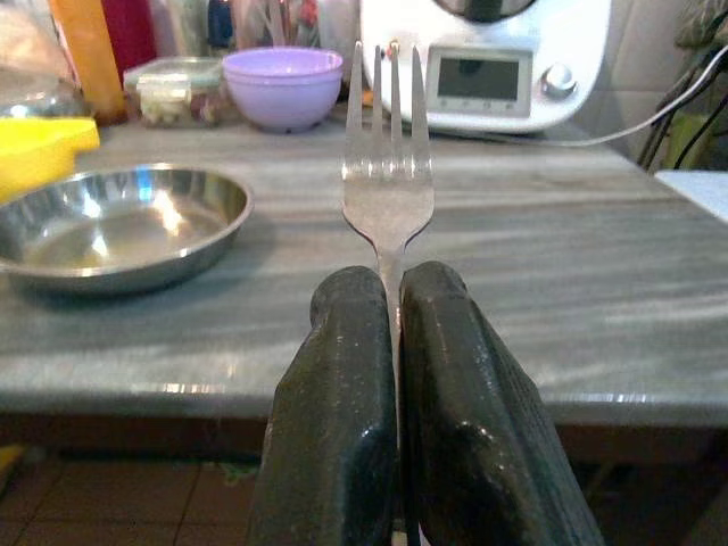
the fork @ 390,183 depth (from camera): 13.2 cm
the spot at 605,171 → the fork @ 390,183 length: 41.9 cm
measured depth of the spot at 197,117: 55.5 cm
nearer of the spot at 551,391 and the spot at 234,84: The spot at 551,391
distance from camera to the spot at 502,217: 37.0 cm
